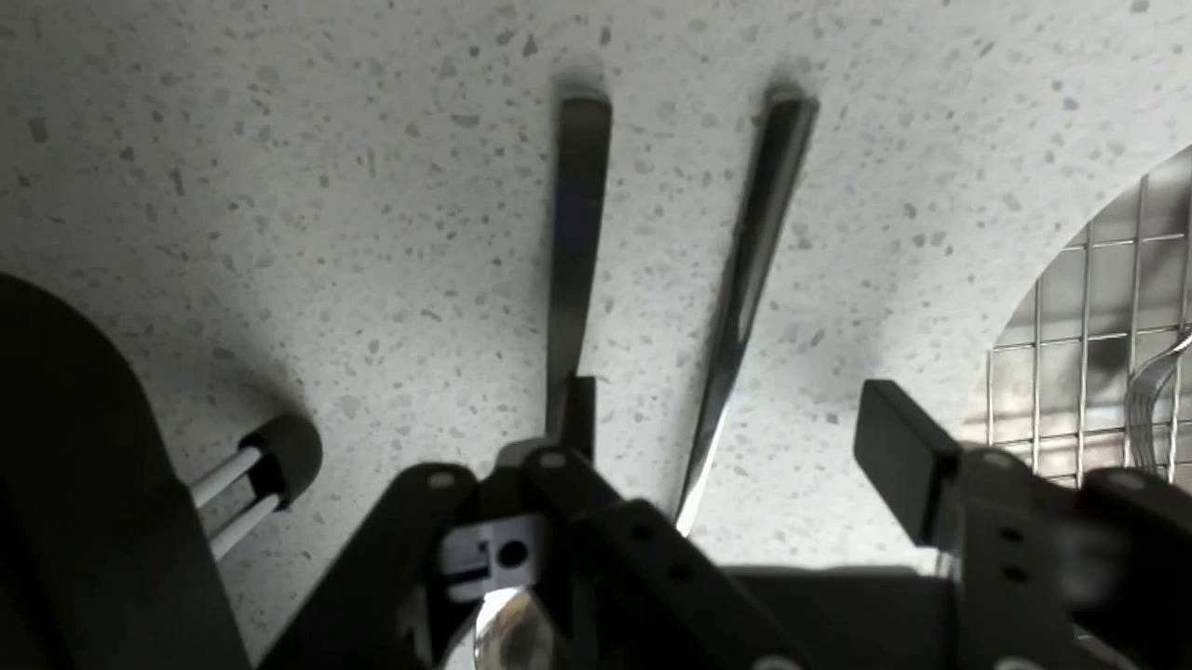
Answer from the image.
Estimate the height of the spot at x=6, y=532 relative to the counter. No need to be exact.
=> approximately 3 in
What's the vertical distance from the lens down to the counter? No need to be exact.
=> approximately 6 in
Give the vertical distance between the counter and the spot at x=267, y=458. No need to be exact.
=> approximately 1 in
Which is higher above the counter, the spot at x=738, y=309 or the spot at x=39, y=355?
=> the spot at x=39, y=355
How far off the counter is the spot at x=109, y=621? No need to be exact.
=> approximately 3 in
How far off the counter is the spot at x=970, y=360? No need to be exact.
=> approximately 0 in
